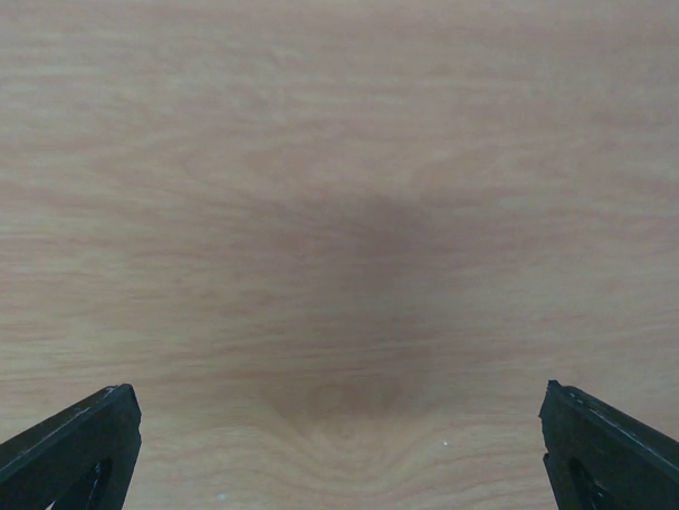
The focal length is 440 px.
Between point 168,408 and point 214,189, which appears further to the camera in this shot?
point 214,189

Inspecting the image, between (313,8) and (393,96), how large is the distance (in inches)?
2.71

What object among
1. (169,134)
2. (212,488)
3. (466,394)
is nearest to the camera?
(212,488)

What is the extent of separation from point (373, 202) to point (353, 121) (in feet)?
0.146

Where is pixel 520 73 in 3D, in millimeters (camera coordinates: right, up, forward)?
(99, 99, 238)

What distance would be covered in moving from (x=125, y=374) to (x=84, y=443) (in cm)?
10.4

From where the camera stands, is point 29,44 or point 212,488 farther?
point 29,44

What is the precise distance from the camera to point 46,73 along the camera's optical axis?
0.206m

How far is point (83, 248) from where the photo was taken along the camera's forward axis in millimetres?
182

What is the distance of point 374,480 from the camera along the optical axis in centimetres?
16.7

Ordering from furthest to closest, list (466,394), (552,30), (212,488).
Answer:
(552,30), (466,394), (212,488)

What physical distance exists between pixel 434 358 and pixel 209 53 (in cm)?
18.3

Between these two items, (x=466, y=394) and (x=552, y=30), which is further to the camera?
(x=552, y=30)

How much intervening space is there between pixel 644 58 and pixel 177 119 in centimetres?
26.3

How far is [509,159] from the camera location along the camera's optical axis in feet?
0.718

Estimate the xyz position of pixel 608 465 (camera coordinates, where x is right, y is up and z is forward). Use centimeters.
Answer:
(4.4, -3.4, 7.1)

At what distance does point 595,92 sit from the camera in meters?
0.241

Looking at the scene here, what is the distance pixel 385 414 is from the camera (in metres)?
0.175

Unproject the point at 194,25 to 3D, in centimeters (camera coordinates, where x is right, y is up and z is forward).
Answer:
(-7.5, 11.8, 22.5)

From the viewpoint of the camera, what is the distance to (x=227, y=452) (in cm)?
16.5

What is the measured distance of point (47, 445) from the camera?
6.7 centimetres

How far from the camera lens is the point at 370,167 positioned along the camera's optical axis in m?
0.209

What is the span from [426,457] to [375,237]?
0.093 metres
